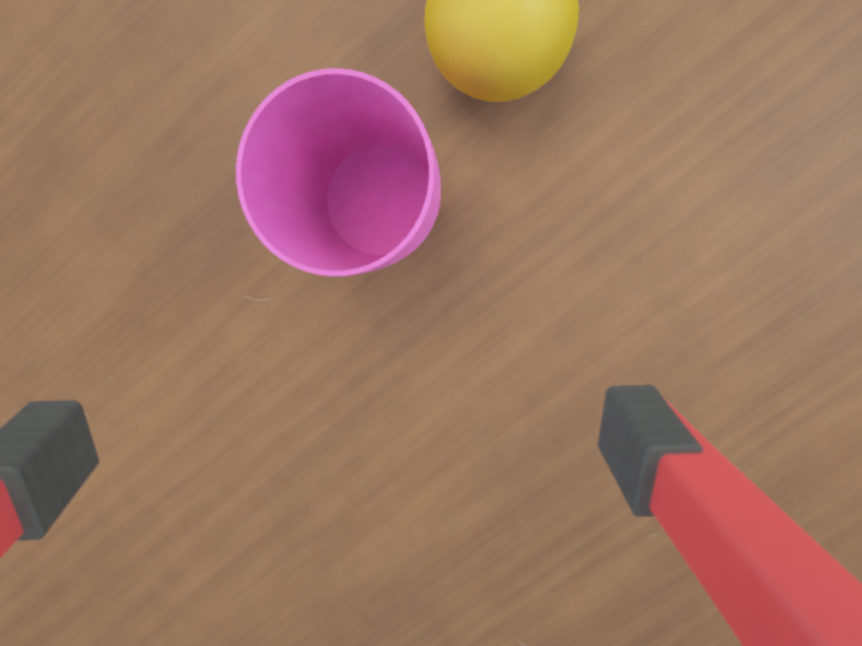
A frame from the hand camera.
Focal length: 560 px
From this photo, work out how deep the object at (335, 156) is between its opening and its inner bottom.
About 5.4 centimeters.
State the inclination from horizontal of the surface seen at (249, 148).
About 88 deg.
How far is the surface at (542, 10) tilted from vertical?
About 55 deg.
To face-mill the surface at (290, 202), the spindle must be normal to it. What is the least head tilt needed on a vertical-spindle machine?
About 85 deg.
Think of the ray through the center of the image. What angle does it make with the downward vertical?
About 9 deg.
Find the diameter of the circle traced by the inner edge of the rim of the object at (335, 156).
About 4.5 centimeters.
